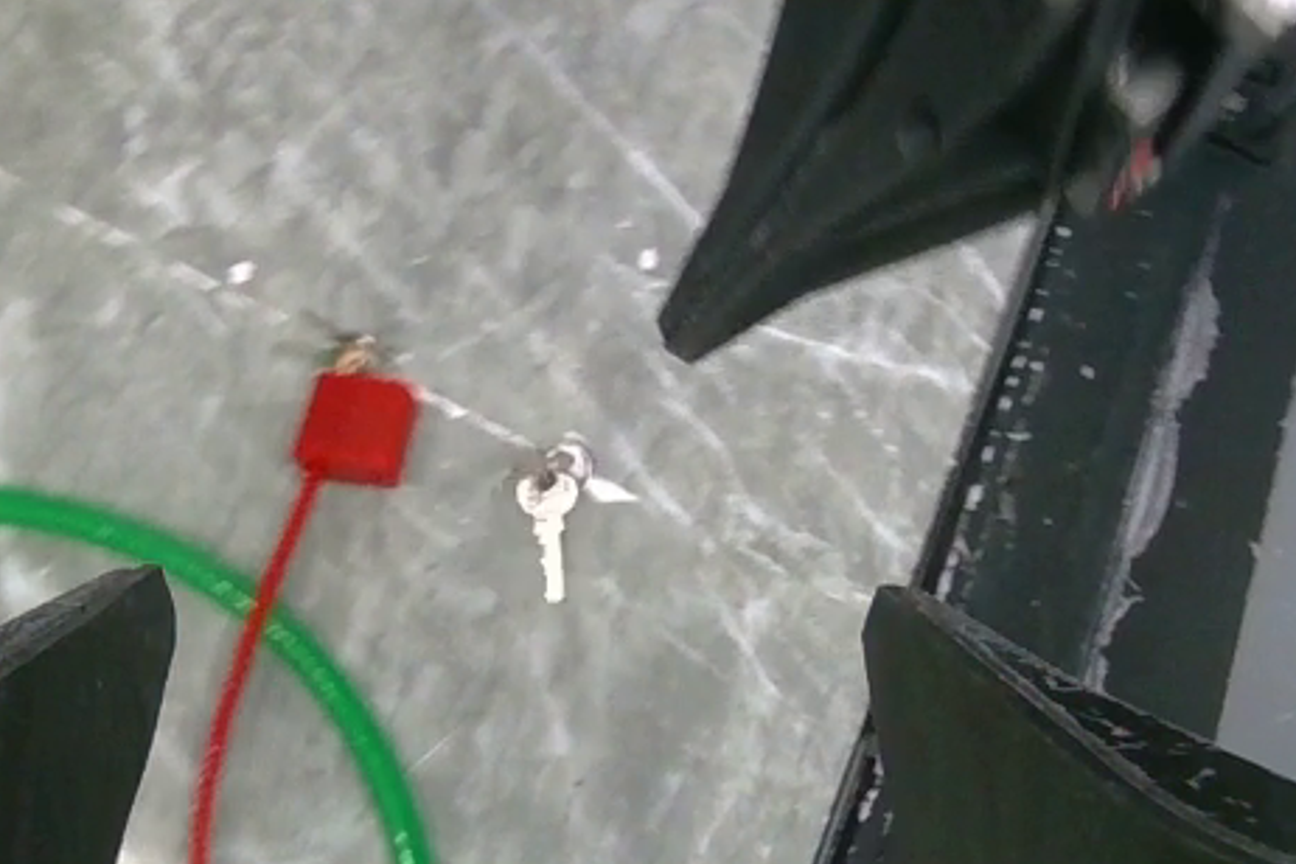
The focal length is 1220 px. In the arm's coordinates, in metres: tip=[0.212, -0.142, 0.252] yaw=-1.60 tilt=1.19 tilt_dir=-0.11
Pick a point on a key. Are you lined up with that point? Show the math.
Key: pixel (548, 492)
Spot straight below the gripper: (392, 742)
Error right in the image ≈ 0.049 m
Error up in the image ≈ 0.084 m
Image right, in the arm's axes = (cos(yaw), sin(yaw)) = (cos(-1.60), sin(-1.60)) = (-0.029, -1.000)
Image up, in the arm's axes = (-sin(yaw), cos(yaw)) = (1.000, -0.029)
Move = error right × image right + error up × image up = 0.049 × (-0.029, -1.000) + 0.084 × (1.000, -0.029) = (0.083, -0.051) m
Target = tip + move = (0.212, -0.142) + (0.083, -0.051) = (0.295, -0.193) m
Distance to move = √(0.083² + (-0.051)²) = 0.097 m
Lined up (within 0.02 m)? 0.097 ≥ 0.02, so no
